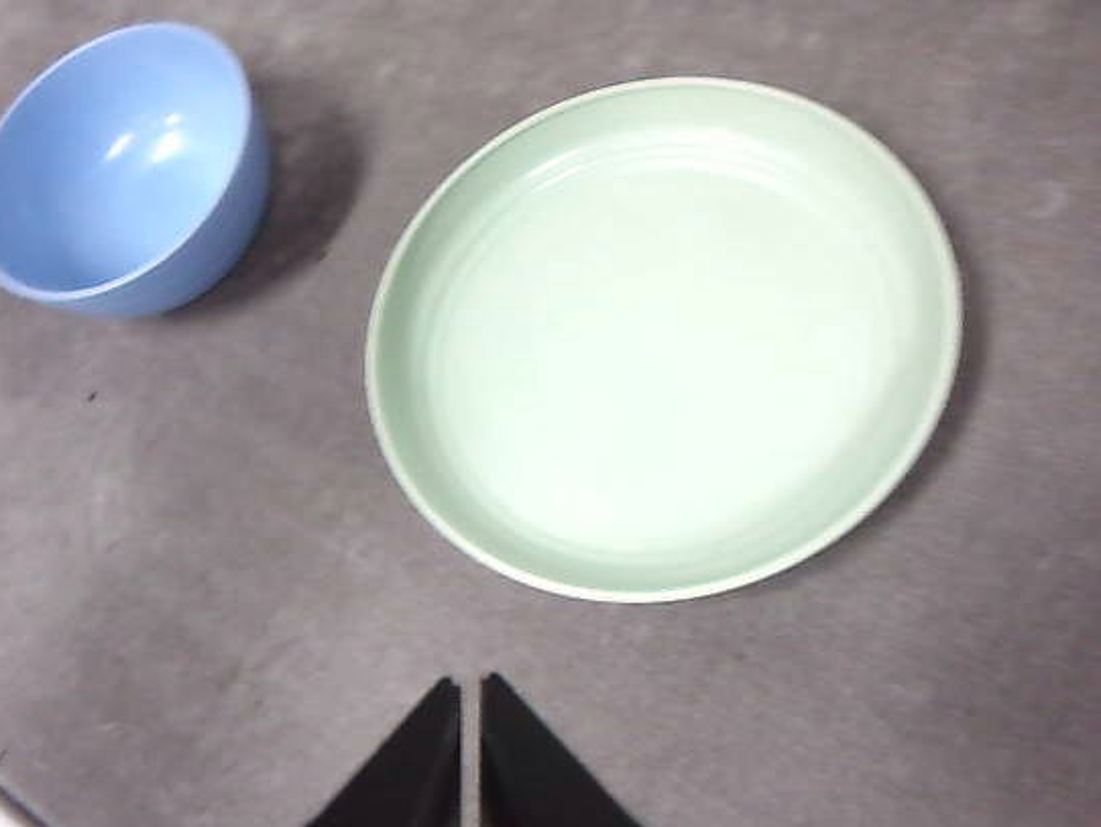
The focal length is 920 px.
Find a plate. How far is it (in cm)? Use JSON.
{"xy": [664, 337], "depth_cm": 34.1}
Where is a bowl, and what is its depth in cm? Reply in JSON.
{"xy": [117, 168], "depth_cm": 43.8}
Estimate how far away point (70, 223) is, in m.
0.43
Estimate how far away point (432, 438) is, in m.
0.35
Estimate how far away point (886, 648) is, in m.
0.29
